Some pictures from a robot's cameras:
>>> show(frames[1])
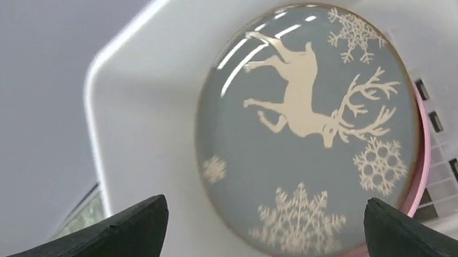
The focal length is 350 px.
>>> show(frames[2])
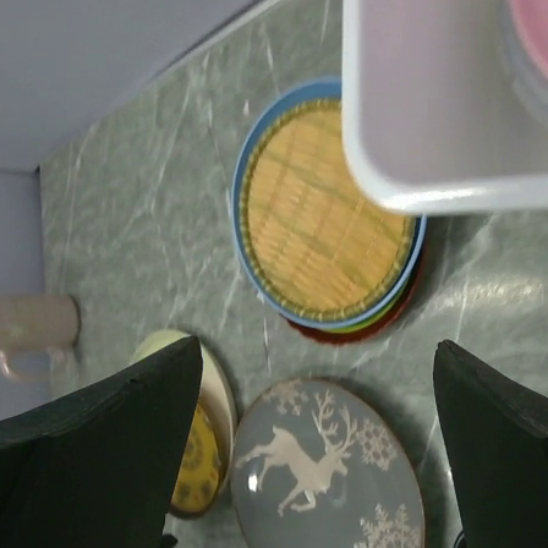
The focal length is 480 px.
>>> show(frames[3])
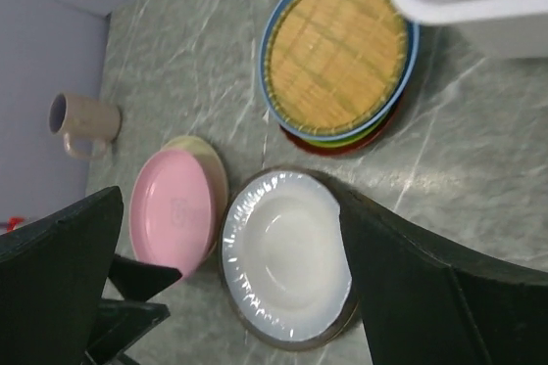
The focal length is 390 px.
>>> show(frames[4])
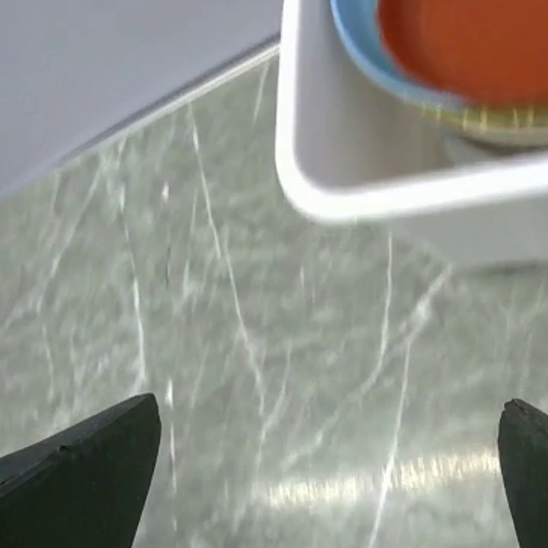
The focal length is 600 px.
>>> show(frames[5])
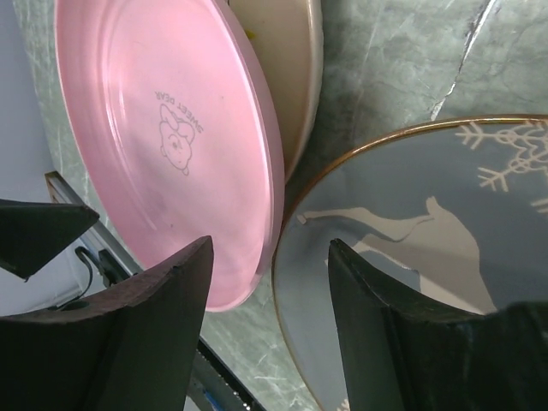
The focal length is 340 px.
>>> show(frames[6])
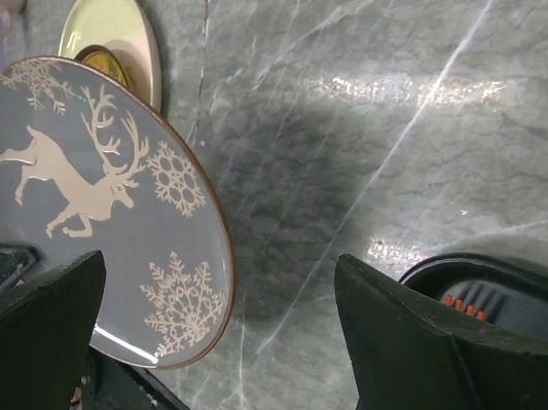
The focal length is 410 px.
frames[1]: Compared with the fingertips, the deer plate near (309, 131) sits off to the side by 32 millimetres right.
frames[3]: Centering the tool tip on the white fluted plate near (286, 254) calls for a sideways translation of 57 millimetres right.
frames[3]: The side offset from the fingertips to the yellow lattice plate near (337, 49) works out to 111 millimetres right.
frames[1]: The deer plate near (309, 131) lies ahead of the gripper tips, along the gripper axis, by 119 millimetres.
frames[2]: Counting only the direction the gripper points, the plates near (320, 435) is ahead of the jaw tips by 97 millimetres.
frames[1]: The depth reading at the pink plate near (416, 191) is 238 millimetres.
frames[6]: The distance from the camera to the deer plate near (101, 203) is 260 millimetres.
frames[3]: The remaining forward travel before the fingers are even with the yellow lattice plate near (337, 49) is 284 millimetres.
